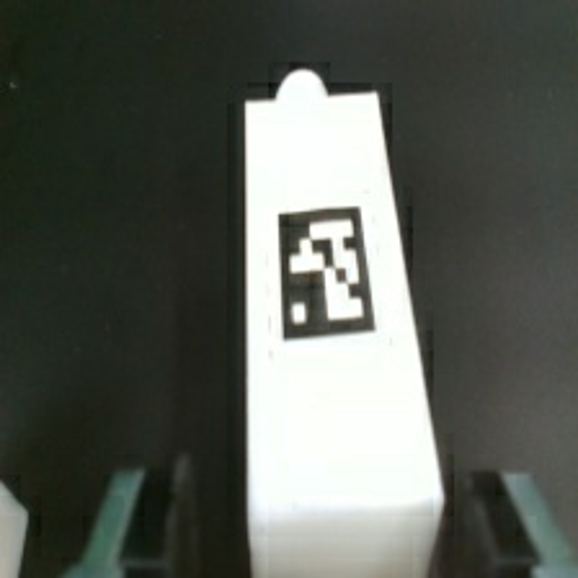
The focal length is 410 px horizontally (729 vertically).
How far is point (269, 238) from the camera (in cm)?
9.2
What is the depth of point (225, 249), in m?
0.134
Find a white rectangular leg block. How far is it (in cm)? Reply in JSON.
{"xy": [344, 473], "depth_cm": 7.3}
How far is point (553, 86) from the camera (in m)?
0.162
